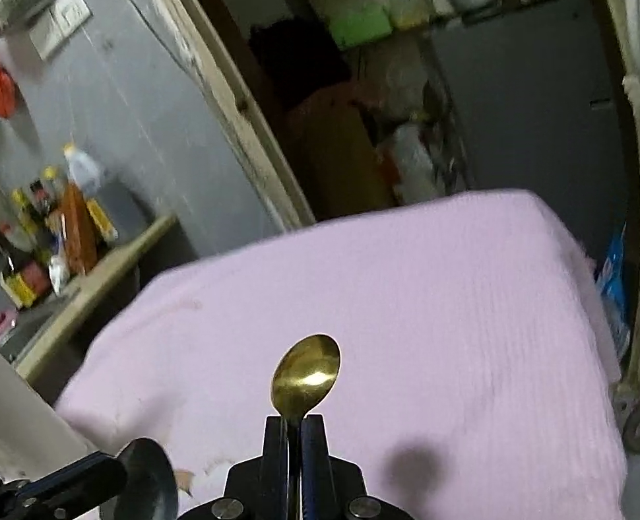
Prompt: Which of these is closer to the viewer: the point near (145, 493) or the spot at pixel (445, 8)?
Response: The point near (145, 493).

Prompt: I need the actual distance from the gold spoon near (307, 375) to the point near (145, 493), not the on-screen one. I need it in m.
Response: 0.103 meters.

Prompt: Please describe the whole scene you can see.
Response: I see a shiny gold spoon upright at my black gripper, in front of a large surface covered in pale pink fabric. On the left, bottles and other containers crowd a ledge beside a grey wall. Behind the pink fabric is a dim, cluttered area with bags and a large grey panel.

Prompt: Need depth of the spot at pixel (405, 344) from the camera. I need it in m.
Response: 0.234 meters.

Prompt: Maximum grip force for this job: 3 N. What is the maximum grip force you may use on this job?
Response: The maximum grip force for this job is 3 N.

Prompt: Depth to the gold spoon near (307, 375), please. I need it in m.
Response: 0.122 meters.

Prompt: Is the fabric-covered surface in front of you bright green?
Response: No, the fabric in front of me is pale pink.

